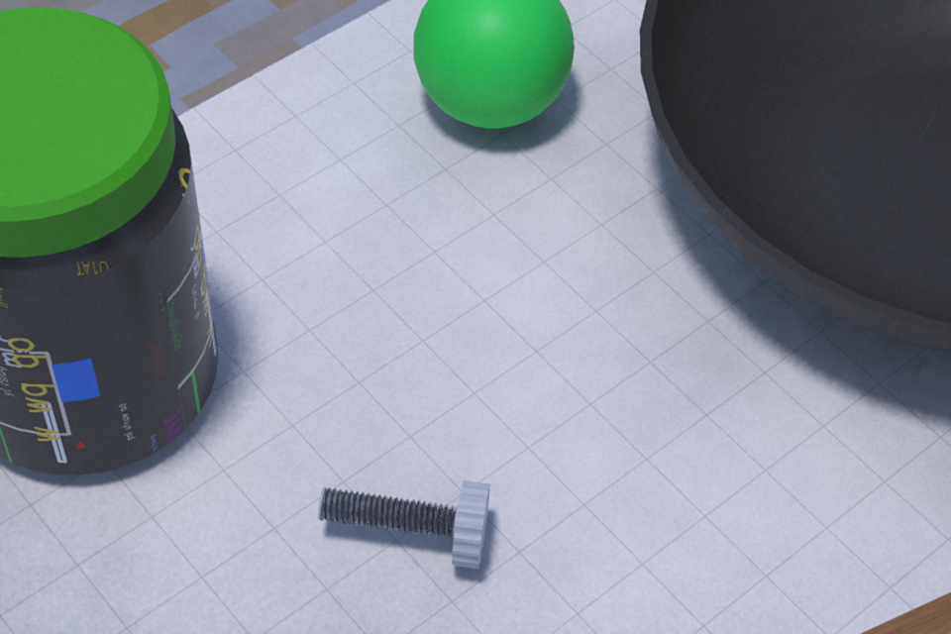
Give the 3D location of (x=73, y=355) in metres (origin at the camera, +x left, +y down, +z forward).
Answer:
(0.084, 0.008, 0.373)

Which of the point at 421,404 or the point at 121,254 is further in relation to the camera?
the point at 421,404

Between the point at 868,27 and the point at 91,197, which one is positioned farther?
the point at 868,27

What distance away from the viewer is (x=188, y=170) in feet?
1.221

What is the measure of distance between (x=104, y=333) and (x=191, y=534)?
6.1 cm

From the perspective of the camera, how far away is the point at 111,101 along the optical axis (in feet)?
1.169

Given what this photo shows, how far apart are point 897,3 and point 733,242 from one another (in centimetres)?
12.4

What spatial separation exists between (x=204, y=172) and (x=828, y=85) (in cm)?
17.3

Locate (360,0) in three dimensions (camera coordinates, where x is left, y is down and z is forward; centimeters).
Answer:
(11.0, -30.2, 170.5)

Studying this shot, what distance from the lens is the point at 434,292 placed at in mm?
452

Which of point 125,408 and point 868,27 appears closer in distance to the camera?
point 125,408

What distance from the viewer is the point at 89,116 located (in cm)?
35.4

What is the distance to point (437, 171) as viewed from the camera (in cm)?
47.6

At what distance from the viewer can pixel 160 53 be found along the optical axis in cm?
165.4

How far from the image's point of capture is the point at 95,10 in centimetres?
168.5

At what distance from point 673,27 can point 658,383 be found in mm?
97

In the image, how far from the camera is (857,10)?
50.4 centimetres
